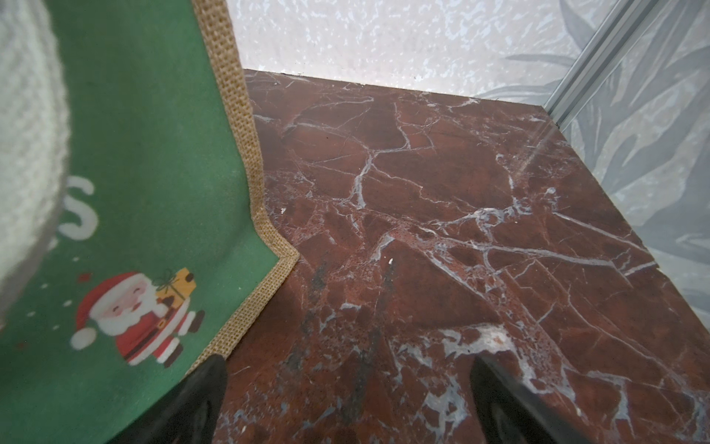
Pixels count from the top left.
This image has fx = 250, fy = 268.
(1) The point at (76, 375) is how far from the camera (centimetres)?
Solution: 10.2cm
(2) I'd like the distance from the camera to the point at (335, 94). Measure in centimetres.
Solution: 34.6cm
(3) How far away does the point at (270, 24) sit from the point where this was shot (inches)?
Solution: 14.0in
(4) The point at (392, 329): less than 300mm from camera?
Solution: Yes
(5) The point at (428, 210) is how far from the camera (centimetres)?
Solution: 23.9cm
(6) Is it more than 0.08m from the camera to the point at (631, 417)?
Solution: Yes
